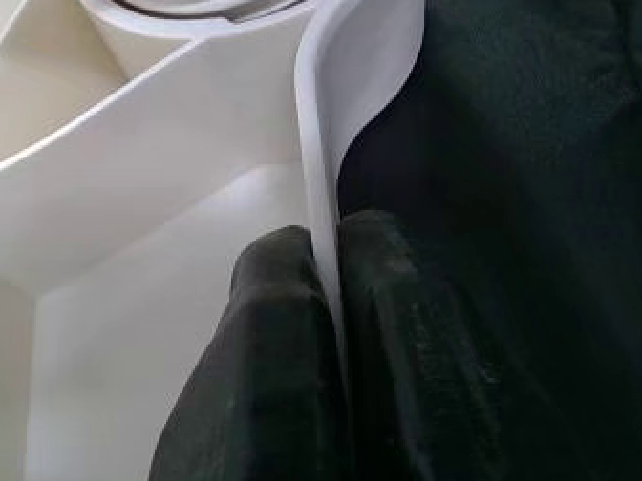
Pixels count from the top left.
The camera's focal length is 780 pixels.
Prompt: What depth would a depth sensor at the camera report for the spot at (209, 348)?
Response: approx. 2.9 inches

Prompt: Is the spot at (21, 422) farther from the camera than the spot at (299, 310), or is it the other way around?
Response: the spot at (21, 422)

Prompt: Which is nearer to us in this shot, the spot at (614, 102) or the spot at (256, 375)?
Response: the spot at (256, 375)

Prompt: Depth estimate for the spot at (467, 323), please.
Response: approx. 2.8 inches

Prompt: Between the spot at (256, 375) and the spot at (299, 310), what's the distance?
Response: approx. 0.4 inches

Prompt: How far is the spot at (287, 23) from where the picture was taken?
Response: approx. 4.2 inches

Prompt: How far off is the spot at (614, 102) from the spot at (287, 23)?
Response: approx. 2.6 inches

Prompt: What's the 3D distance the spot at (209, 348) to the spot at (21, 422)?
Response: approx. 3.1 inches

